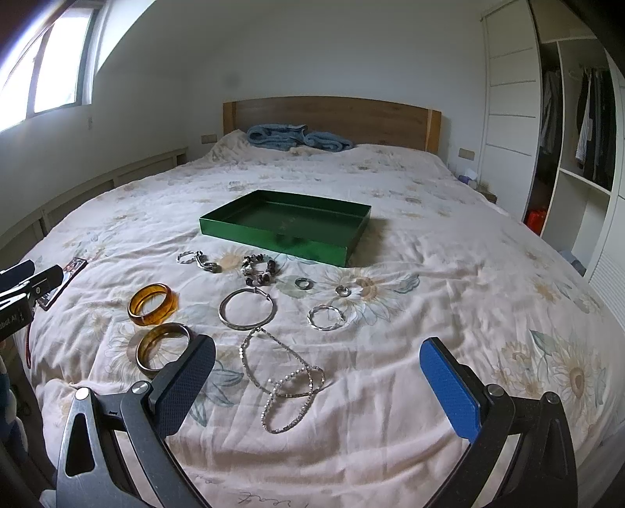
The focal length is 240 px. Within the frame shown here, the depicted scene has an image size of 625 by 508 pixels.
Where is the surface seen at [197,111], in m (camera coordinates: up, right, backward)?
(1.473, -1.158, -1.730)

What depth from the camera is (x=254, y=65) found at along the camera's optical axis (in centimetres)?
150.8

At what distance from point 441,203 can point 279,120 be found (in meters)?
1.59

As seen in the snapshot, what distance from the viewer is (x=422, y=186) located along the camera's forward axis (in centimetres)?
90.1

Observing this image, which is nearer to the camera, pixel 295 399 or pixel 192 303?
pixel 295 399

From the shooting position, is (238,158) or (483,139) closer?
(238,158)

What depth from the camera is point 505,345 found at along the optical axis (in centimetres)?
22.6

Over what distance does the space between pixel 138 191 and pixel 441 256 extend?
1.10 m

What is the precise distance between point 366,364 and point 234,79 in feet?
7.77

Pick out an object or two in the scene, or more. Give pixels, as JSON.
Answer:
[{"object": "amber bangle", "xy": [152, 304]}, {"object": "darker bangle", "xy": [162, 349]}, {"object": "beaded bracelet", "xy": [260, 270]}, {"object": "silver hoop", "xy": [247, 310]}, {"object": "wardrobe", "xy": [578, 156]}, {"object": "twisted ring", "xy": [326, 317]}]

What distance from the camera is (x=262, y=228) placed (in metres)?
0.47

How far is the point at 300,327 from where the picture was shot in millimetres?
259

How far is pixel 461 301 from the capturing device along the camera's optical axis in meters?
0.29

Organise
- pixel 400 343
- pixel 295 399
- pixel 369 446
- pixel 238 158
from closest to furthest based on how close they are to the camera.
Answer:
pixel 369 446 < pixel 295 399 < pixel 400 343 < pixel 238 158

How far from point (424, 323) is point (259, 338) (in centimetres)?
19.0

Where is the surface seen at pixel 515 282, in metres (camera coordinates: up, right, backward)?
(-0.030, 0.362, -0.333)

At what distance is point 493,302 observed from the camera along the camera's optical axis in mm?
291

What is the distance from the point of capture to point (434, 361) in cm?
9.1
